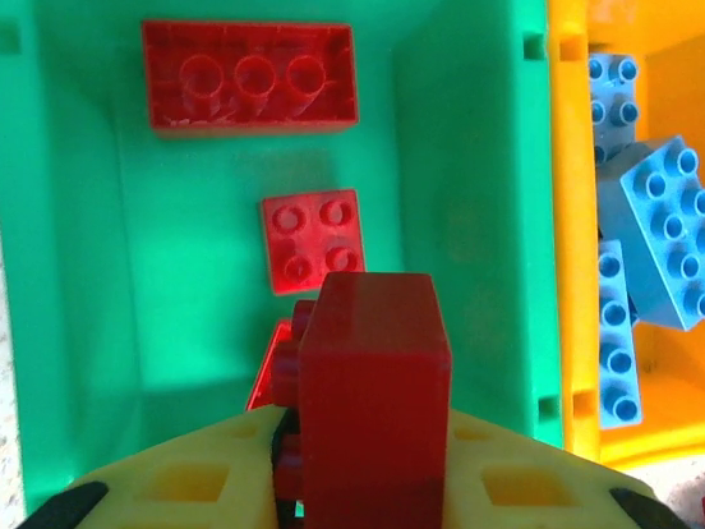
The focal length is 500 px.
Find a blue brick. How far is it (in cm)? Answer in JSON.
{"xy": [654, 206], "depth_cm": 16.9}
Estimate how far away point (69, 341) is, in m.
0.101
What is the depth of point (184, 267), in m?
0.172
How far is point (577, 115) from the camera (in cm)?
12.0
